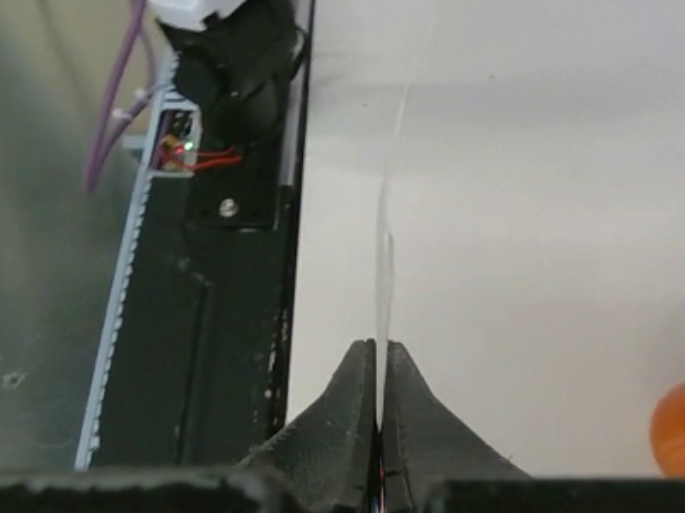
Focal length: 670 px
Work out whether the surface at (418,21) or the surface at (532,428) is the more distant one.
surface at (418,21)
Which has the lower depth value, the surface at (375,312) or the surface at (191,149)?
surface at (375,312)
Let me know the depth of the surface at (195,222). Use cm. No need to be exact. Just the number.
54
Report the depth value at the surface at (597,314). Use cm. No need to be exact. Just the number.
49
